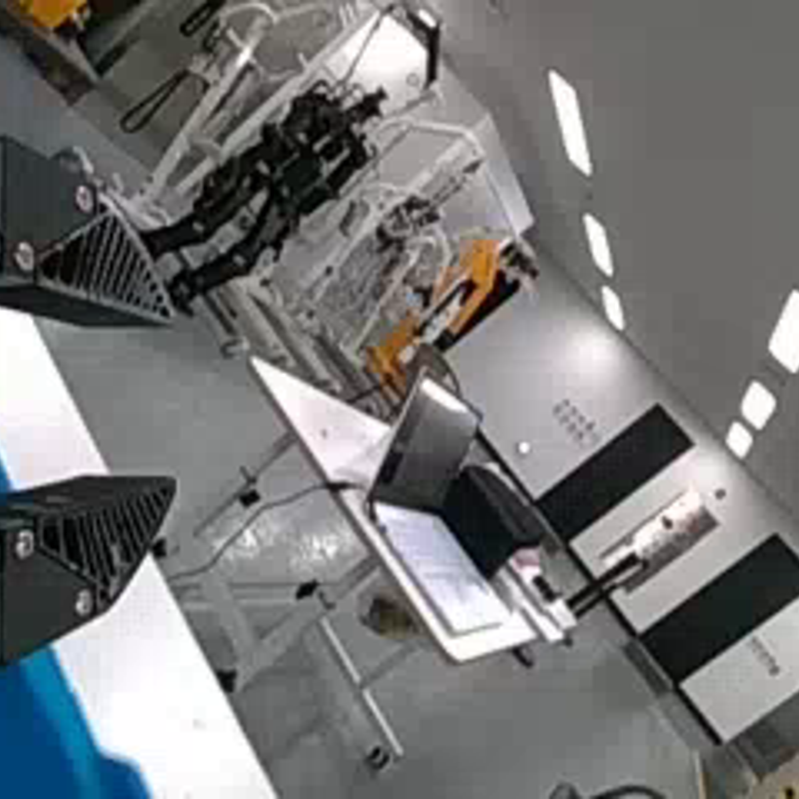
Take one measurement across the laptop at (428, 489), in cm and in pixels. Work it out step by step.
Actual size ≈ 36.8 cm
Edges: (413, 389), (449, 626)
Size in the image = √((449 - 413)² + (626 - 389)²) = 240 px
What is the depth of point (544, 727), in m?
3.750
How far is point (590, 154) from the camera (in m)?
5.702
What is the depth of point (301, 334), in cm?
493.1
